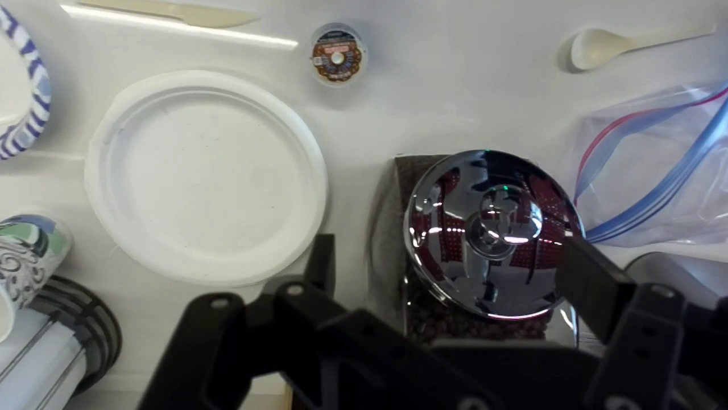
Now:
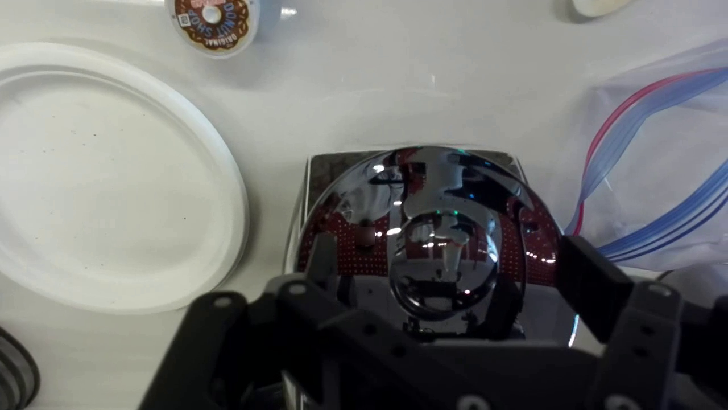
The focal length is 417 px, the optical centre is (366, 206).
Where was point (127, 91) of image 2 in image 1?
[250, 107]
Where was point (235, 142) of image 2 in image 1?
[322, 149]
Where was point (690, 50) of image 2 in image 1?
[648, 95]
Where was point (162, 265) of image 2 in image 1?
[249, 246]
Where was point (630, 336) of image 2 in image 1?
on the gripper
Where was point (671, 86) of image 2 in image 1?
[637, 119]
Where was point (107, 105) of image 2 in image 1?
[232, 117]
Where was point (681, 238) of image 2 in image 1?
[646, 222]
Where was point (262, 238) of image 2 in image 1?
[331, 225]
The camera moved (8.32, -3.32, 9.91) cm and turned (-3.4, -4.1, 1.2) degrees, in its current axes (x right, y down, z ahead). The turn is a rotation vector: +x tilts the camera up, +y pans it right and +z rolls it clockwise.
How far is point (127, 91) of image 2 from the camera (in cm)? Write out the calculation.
In image 1: (250, 107)
Lens distortion: small
With the camera's turn undone = (250, 107) rotated by (3.4, 4.1, -1.2) degrees = (278, 85)
Parallax in x = 278 - 127 = 151 px
Pixels from centre = 278 - 366 = -88 px
Depth = (focal length * move right - pixels from centre * move ahead) / parallax = (417 * 8.32 - (-88) * 9.91) / 151 = (3469.44 - (-872.08)) / 151 = 4341.52 / 151 = 28.8 cm
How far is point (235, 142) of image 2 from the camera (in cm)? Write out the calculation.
In image 1: (322, 149)
Lens distortion: small
With the camera's turn undone = (322, 149) rotated by (3.4, 4.1, -1.2) degrees = (350, 125)
Parallax in x = 350 - 235 = 115 px
Pixels from centre = 350 - 366 = -16 px
Depth = (focal length * move right - pixels from centre * move ahead) / parallax = (417 * 8.32 - (-16) * 9.91) / 115 = (3469.44 - (-158.56)) / 115 = 3628 / 115 = 31.5 cm
